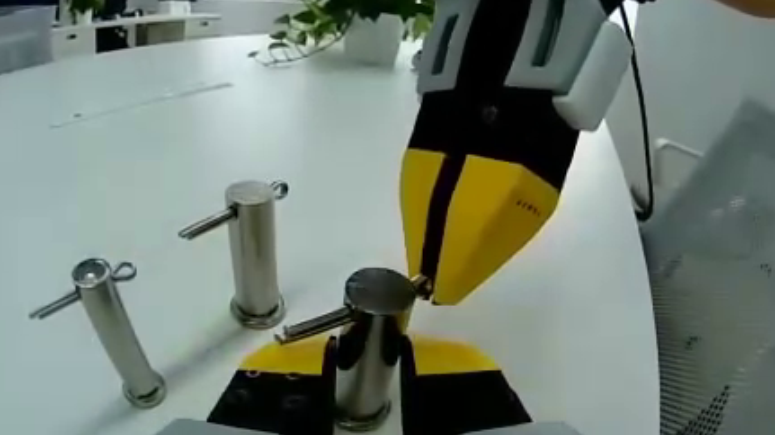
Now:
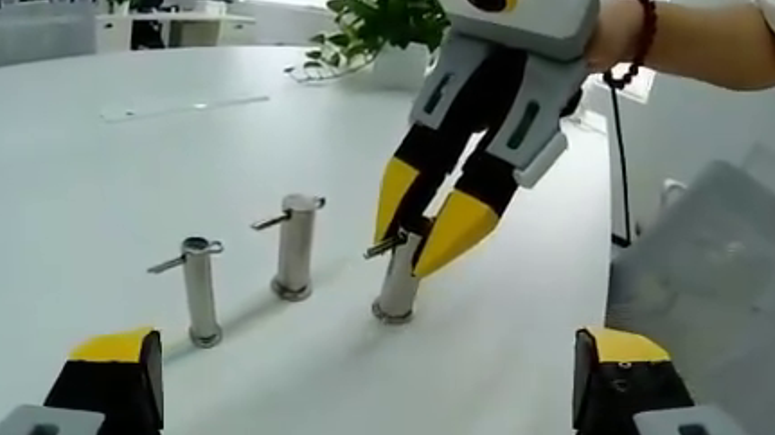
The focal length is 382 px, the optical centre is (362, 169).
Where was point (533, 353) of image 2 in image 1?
[584, 358]
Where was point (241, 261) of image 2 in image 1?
[195, 281]
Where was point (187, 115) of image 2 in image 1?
[140, 110]
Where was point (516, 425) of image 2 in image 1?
out of view
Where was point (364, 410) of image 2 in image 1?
out of view
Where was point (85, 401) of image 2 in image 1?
on the gripper
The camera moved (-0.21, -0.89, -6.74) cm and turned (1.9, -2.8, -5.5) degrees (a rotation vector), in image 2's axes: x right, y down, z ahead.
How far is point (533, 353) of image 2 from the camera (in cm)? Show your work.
In image 1: (584, 358)
Lens distortion: too large to triangulate
Estimated depth ~ 21.0 cm
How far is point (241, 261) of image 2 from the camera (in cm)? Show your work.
In image 1: (195, 281)
Lens distortion: too large to triangulate
Estimated depth ~ 24.8 cm
